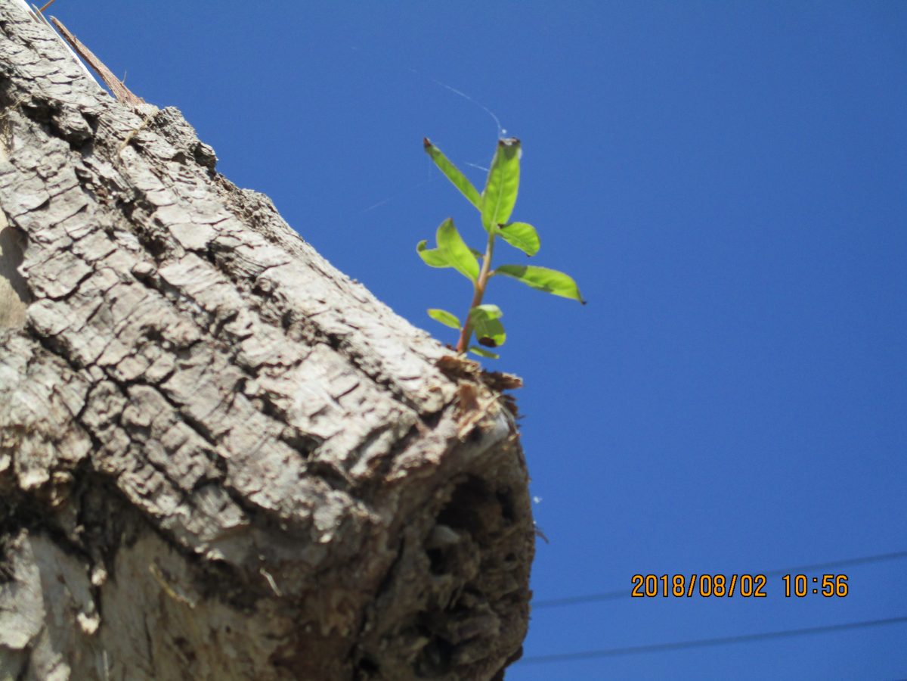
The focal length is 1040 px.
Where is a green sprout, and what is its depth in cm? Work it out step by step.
Pixel: (495, 228)
Opposite edges: (491, 357), (499, 141)
Apparent span = √((499 − 491)² + (357 − 141)²) = 216 px
Physical span ≈ 11.7 cm
Distance from the camera = focal length × physical span ÷ apparent span = 1040 × 11.7 ÷ 216 = 56.3 cm
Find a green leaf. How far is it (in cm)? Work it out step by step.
Pixel: (502, 185)
Opposite edges: (490, 231), (512, 137)
Apparent span = √((512 − 490)² + (231 − 137)²) = 97 px
Physical span ≈ 5.2 cm
Distance from the camera = focal length × physical span ÷ apparent span = 1040 × 5.2 ÷ 97 = 55.8 cm
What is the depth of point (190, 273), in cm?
55.7
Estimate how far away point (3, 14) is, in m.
0.719
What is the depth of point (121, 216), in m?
0.599
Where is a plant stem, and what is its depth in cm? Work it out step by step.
Pixel: (477, 294)
Opposite edges: (461, 353), (493, 233)
Apparent span = √((493 − 461)² + (353 − 233)²) = 124 px
Physical span ≈ 6.8 cm
Distance from the camera = focal length × physical span ÷ apparent span = 1040 × 6.8 ÷ 124 = 57.0 cm
